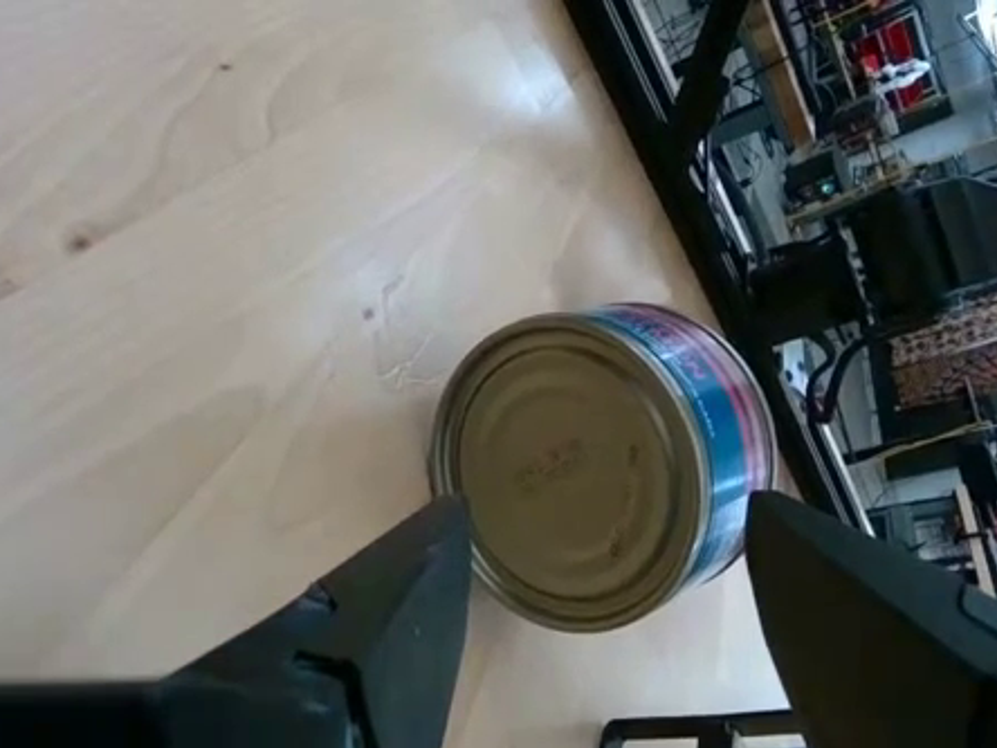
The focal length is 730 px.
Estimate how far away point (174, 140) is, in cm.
15.6
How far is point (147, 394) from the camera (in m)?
0.135
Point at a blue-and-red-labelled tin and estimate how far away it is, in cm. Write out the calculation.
Location: (605, 441)
Opposite edges: (534, 318), (675, 594)
Size in the image = √((675 - 534)² + (594 - 318)²) = 310 px
Actual size ≈ 6.9 cm
Depth = focal length × actual size / size in the image = 730 × 6.9 / 310 = 16.2 cm
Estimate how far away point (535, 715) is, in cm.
21.0
